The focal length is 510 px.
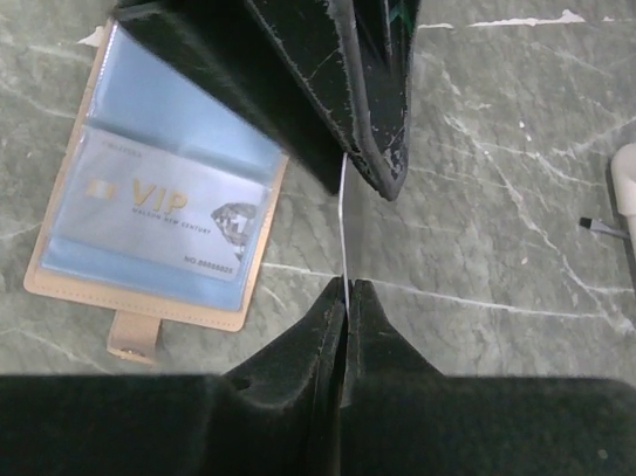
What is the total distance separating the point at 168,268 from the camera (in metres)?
0.267

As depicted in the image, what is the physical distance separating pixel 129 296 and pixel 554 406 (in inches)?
10.11

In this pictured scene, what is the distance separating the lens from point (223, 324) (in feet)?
0.916

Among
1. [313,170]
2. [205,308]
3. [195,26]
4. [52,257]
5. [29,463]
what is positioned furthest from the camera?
[205,308]

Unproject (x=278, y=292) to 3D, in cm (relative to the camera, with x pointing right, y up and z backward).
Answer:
(-2.1, -3.1, -28.9)

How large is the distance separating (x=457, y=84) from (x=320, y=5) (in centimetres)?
24.6

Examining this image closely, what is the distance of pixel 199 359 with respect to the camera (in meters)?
0.279

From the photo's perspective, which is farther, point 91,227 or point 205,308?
point 205,308

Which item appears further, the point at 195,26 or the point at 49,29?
the point at 49,29

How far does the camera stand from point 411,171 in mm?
310

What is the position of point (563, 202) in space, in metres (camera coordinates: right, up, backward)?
(0.176, 0.025, -0.346)

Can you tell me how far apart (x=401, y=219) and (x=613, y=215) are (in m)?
0.177

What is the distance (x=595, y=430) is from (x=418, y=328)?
293 mm

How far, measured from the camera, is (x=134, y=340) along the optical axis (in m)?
0.268

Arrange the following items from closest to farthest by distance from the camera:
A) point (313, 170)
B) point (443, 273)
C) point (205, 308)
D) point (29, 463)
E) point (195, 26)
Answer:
point (29, 463), point (195, 26), point (313, 170), point (205, 308), point (443, 273)

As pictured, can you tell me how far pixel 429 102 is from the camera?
0.312 m

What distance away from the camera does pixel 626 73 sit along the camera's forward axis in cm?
36.0

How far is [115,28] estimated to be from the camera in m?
0.259

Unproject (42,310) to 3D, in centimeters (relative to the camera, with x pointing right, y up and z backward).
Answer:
(-13.0, -3.5, -25.7)

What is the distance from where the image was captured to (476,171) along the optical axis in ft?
1.063

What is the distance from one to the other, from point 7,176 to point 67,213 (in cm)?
3.2

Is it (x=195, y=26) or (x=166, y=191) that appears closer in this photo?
(x=195, y=26)

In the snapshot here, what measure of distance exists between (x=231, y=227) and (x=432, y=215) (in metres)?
0.125
